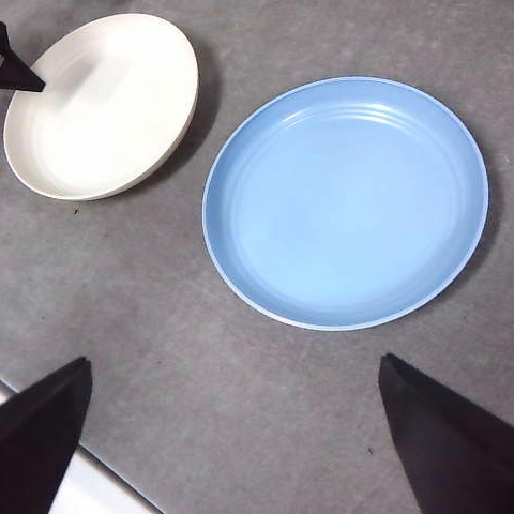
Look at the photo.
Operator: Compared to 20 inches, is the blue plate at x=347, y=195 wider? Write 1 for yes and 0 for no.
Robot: 0
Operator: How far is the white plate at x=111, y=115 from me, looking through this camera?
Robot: 18.1 inches
